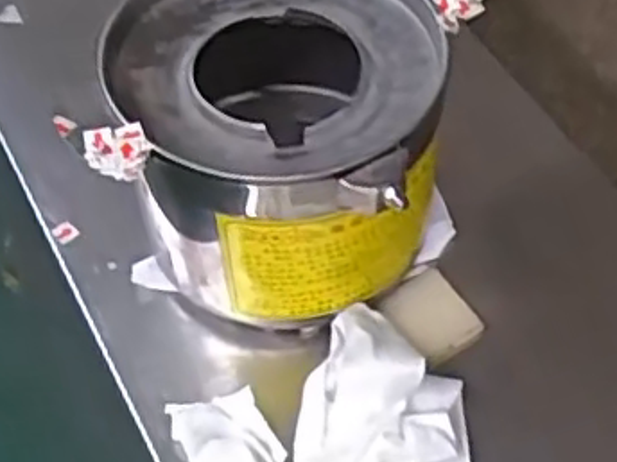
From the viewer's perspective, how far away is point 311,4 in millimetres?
460

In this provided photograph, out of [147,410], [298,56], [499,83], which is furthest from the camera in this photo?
[499,83]

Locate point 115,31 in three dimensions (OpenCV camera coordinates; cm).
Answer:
(-8.2, -8.5, 43.3)

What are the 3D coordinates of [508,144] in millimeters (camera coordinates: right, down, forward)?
(111, -48, 553)

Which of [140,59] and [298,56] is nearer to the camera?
[140,59]

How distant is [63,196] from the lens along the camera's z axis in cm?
50.6

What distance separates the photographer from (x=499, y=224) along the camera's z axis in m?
0.536

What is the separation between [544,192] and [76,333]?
0.848 feet

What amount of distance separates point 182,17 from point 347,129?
10.0 cm

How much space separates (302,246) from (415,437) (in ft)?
0.310

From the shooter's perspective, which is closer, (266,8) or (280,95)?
(266,8)

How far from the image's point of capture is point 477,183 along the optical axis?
538mm

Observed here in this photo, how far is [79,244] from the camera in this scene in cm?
49.2

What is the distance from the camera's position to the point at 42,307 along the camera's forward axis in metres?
0.497

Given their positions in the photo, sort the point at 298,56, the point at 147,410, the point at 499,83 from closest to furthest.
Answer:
the point at 147,410 < the point at 298,56 < the point at 499,83

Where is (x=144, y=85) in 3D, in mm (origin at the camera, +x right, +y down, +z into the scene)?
(-69, -61, 424)

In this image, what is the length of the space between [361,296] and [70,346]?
145 mm

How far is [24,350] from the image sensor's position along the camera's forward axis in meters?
0.493

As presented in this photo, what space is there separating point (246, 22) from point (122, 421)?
19.0 centimetres

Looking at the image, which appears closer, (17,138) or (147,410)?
(147,410)

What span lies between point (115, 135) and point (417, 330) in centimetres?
16.7

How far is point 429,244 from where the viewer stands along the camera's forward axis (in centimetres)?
48.1

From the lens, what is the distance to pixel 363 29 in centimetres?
44.8
